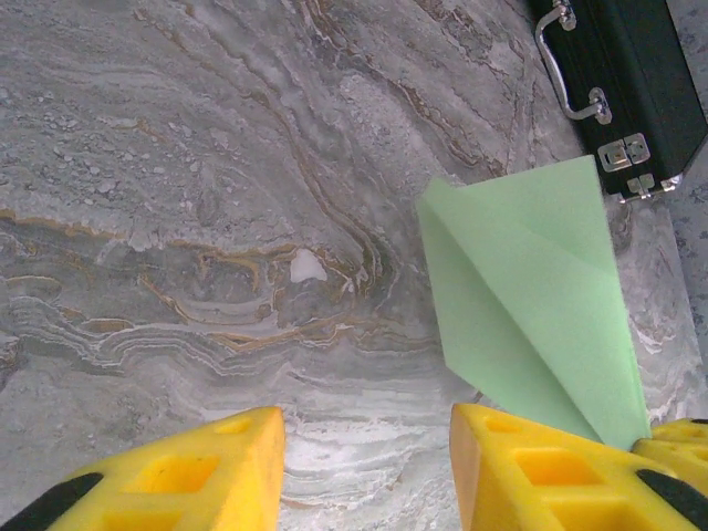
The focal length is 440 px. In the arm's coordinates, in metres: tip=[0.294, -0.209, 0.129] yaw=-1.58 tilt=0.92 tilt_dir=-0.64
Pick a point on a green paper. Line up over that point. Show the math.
Green paper: pixel (524, 279)
Going straight down, the gripper lands at: (197, 404)
Gap right in the picture ≈ 0.128 m
Gap up in the picture ≈ 0.057 m
Picture right, in the arm's axes = (cos(yaw), sin(yaw)) = (cos(-1.58), sin(-1.58)) = (-0.009, -1.000)
Picture up, in the arm's axes = (-sin(yaw), cos(yaw)) = (1.000, -0.009)
Move = gap right · picture right + gap up · picture up = 0.128 · (-0.009, -1.000) + 0.057 · (1.000, -0.009) = (0.056, -0.129) m
New position = tip + move = (0.294, -0.209) + (0.056, -0.129) = (0.350, -0.338) m
Length of the move = √(0.056² + (-0.129)²) = 0.141 m
Lined up before moving (within 0.02 m)? 0.141 ≥ 0.02, so no
